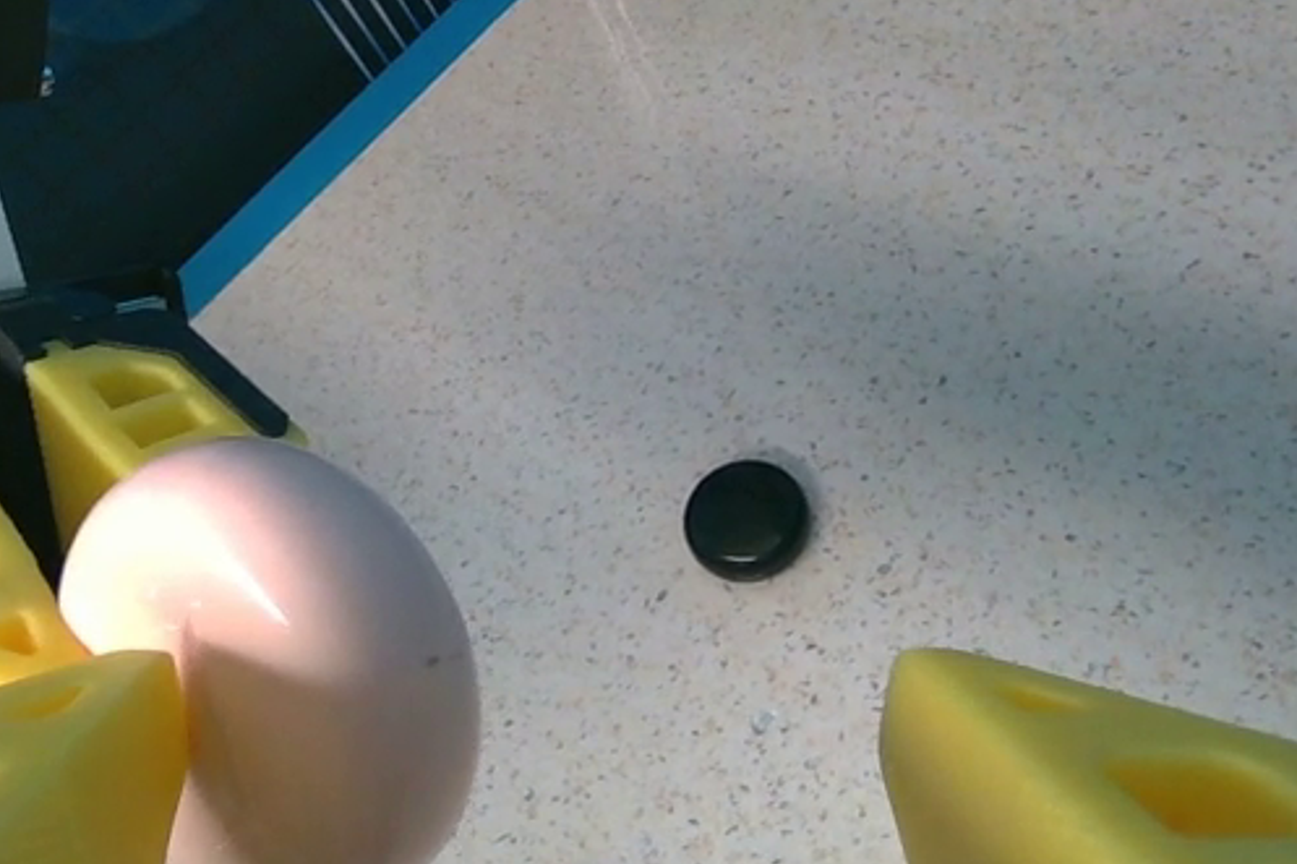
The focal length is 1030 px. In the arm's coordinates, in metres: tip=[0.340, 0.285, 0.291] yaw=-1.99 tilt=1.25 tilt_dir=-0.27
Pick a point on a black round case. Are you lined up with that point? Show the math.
Black round case: at (747, 523)
Spot straight below the gripper: (533, 700)
Error right in the image ≈ -0.024 m (measured parallel to the ground, though from here the point appears right of the landing spot)
Error up in the image ≈ 0.173 m
Image right, in the arm's axes = (cos(yaw), sin(yaw)) = (cos(-1.99), sin(-1.99)) = (-0.407, -0.913)
Image up, in the arm's axes = (-sin(yaw), cos(yaw)) = (0.913, -0.407)
Move = error right × image right + error up × image up = -0.024 × (-0.407, -0.913) + 0.173 × (0.913, -0.407) = (0.168, -0.048) m
Goal = tip + move = (0.340, 0.285) + (0.168, -0.048) = (0.508, 0.237) m
Distance to move = √(0.168² + (-0.048)²) = 0.175 m
Lined up (within 0.02 m)? 0.175 ≥ 0.02, so no
